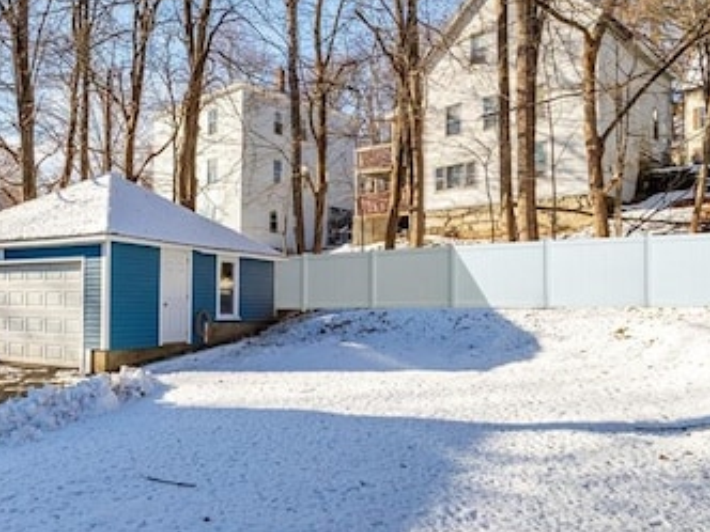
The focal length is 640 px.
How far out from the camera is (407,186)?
88.4 feet

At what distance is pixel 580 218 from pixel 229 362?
600 inches

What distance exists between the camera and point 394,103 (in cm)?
2088

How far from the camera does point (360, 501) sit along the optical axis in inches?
161

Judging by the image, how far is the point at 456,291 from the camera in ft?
52.9

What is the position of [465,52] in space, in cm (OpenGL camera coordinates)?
(399, 813, -2576)

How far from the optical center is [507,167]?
16.9m

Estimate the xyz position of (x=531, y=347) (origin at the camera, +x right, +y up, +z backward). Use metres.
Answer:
(3.10, -1.49, -12.24)

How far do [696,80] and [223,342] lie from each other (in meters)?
21.6

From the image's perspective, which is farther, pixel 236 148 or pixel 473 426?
pixel 236 148

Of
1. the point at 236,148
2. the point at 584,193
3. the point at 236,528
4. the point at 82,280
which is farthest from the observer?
the point at 236,148

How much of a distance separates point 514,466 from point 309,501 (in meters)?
1.78

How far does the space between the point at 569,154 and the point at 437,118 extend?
5.21m

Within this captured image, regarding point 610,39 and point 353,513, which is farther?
point 610,39

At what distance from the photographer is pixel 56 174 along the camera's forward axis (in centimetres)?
2357

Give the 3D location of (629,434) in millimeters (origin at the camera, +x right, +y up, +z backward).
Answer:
(2429, -1542, -6240)

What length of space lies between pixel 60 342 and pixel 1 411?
6130 mm

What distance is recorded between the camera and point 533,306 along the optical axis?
15118 millimetres

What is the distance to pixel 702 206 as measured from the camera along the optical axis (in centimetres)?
1940

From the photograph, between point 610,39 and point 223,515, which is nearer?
point 223,515

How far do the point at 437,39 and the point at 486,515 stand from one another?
57.4ft

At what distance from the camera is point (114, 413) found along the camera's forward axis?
676cm

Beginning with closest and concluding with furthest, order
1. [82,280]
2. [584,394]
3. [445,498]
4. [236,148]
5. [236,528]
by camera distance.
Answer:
[236,528]
[445,498]
[584,394]
[82,280]
[236,148]
